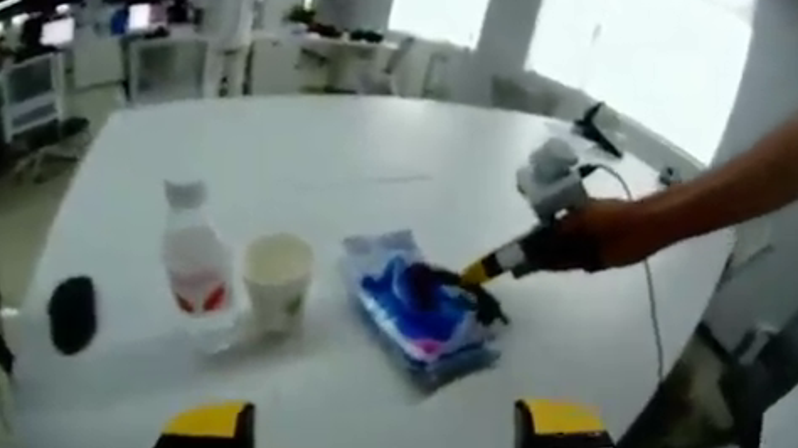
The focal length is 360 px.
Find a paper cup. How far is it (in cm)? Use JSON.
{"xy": [278, 268], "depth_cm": 31.6}
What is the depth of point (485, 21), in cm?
291.3
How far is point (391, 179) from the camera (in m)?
0.670
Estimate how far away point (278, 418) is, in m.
0.272
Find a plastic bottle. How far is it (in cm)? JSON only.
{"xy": [196, 255], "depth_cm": 23.6}
